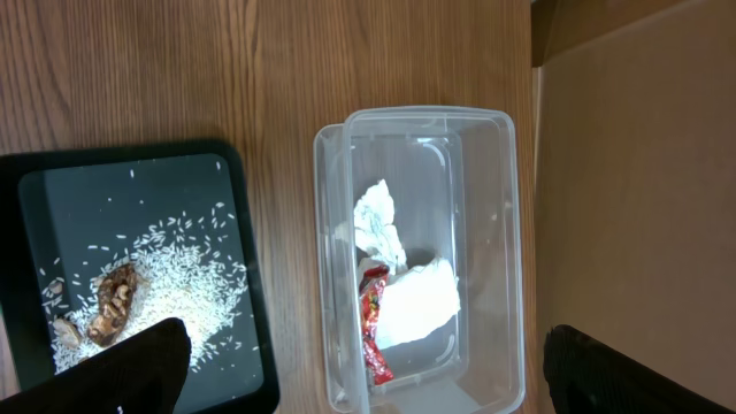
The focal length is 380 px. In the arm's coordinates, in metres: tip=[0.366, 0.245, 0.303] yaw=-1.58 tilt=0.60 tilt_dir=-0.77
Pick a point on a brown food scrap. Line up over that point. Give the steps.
Brown food scrap: at (116, 289)
Where the gripper would land: (236, 231)
Offset right in the image ≈ -0.101 m
Offset up in the image ≈ -0.047 m
Image right, in the arm's axes = (cos(yaw), sin(yaw)) = (cos(-1.58), sin(-1.58)) = (-0.009, -1.000)
Image up, in the arm's axes = (-sin(yaw), cos(yaw)) = (1.000, -0.009)
Move = offset right × image right + offset up × image up = -0.101 × (-0.009, -1.000) + (-0.047) × (1.000, -0.009) = (-0.046, 0.101) m
Target = tip + move = (0.366, 0.245) + (-0.046, 0.101) = (0.320, 0.346) m
Distance to move = √((-0.046)² + 0.101²) = 0.111 m
Lined up already (within 0.02 m)? 0.111 ≥ 0.02, so no
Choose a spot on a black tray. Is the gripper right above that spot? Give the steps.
Black tray: at (41, 240)
Where the gripper would land: (236, 231)
Offset right in the image ≈ -0.156 m
Offset up in the image ≈ -0.004 m
Image right, in the arm's axes = (cos(yaw), sin(yaw)) = (cos(-1.58), sin(-1.58)) = (-0.009, -1.000)
Image up, in the arm's axes = (-sin(yaw), cos(yaw)) = (1.000, -0.009)
Move = offset right × image right + offset up × image up = -0.156 × (-0.009, -1.000) + (-0.004) × (1.000, -0.009) = (-0.003, 0.156) m
Target = tip + move = (0.366, 0.245) + (-0.003, 0.156) = (0.363, 0.401) m
Distance to move = √((-0.003)² + 0.156²) = 0.156 m
Lined up (within 0.02 m)? 0.156 ≥ 0.02, so no
